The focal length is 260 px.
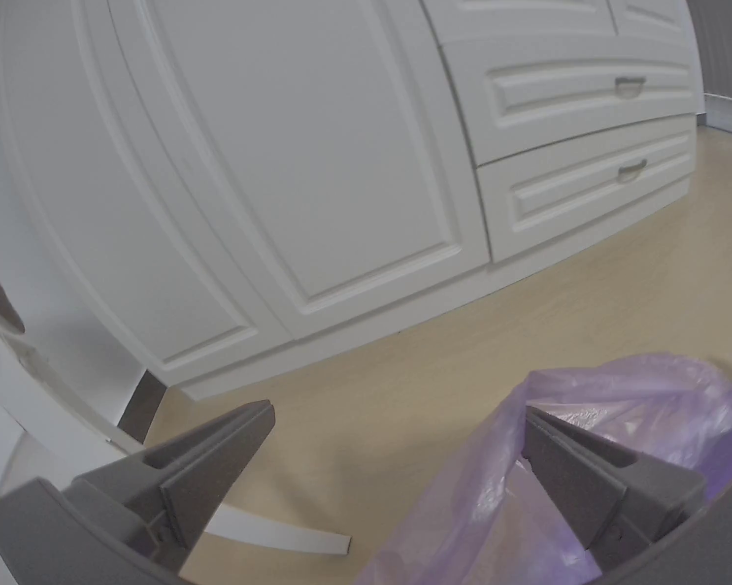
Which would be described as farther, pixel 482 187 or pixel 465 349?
pixel 465 349

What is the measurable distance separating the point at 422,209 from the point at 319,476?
0.443 m

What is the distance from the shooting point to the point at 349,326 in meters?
0.494

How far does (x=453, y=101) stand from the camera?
0.934 feet

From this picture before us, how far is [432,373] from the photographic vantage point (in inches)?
16.18

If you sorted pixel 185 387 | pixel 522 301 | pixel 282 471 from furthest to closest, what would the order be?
pixel 185 387
pixel 522 301
pixel 282 471

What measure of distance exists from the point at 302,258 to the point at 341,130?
0.653 ft

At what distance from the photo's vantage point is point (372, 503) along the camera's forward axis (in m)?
0.285

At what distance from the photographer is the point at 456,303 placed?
49.1 centimetres

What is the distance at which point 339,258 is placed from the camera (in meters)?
0.405

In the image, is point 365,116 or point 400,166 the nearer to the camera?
point 365,116

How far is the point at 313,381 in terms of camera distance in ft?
1.661

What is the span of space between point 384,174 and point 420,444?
0.389m

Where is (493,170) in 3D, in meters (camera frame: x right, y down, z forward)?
(0.196, -0.190, 0.342)

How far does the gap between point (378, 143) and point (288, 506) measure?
54.7 cm

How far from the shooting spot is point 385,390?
425mm

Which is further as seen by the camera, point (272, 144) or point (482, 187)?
point (482, 187)

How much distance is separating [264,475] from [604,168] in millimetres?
852

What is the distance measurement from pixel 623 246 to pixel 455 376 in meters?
0.499

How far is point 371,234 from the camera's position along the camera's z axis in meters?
0.389

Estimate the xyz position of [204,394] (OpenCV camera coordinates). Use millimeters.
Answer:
(-422, 266, 583)

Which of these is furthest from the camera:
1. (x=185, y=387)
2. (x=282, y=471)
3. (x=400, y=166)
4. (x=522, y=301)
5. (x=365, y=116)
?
(x=185, y=387)

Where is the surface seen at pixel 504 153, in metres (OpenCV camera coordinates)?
(0.212, -0.215, 0.326)
